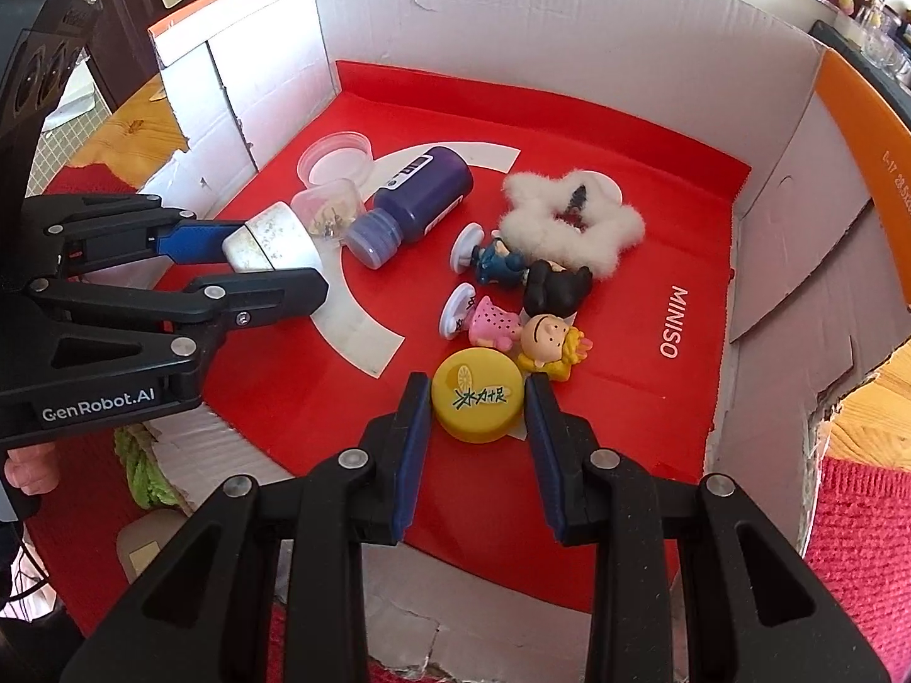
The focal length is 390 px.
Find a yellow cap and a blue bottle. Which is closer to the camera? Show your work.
Yellow cap: at (476, 391), depth ≈ 11.5 cm
Blue bottle: at (427, 189), depth ≈ 15.2 cm
Compare the depths: 11.5 < 15.2
Closer to the camera: yellow cap
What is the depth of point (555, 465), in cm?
7.6
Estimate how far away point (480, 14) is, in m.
0.16
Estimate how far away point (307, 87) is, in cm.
20.9
